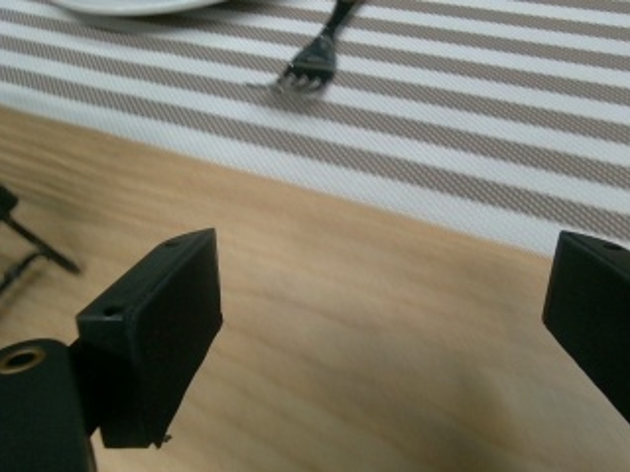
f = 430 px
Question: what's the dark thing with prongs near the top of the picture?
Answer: a fork

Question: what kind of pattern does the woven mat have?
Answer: it has alternating white and grey-brown stripes.

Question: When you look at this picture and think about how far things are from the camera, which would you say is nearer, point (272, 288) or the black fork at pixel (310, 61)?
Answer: point (272, 288)

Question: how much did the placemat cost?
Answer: i can't tell what it cost from a photo.

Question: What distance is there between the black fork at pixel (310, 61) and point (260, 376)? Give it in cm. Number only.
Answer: 14.3

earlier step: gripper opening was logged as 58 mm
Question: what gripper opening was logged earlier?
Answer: 58 mm

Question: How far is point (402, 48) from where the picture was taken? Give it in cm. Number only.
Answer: 20.5

